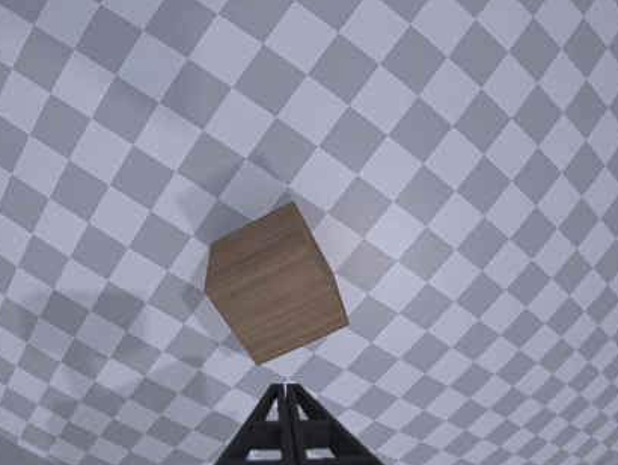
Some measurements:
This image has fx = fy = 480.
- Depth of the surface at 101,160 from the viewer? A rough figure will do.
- roughly 185 millimetres
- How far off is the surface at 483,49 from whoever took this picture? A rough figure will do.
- roughly 185 millimetres
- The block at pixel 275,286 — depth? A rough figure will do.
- roughly 172 millimetres
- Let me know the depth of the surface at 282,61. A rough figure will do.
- roughly 178 millimetres
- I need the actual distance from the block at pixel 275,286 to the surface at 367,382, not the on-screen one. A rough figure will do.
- roughly 110 millimetres
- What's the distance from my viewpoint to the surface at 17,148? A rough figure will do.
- roughly 177 millimetres
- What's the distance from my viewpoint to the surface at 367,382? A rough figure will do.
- roughly 251 millimetres
